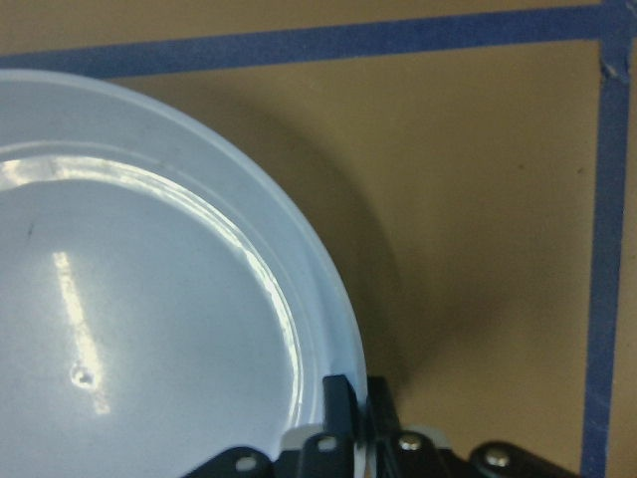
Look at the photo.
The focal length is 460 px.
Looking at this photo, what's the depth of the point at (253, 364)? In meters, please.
0.158 m
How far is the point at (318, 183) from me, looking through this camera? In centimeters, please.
15.0 cm
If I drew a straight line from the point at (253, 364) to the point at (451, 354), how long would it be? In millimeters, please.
69 mm
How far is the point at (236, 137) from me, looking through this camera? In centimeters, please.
14.8 cm
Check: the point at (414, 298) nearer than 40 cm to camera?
yes
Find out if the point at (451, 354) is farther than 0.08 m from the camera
yes
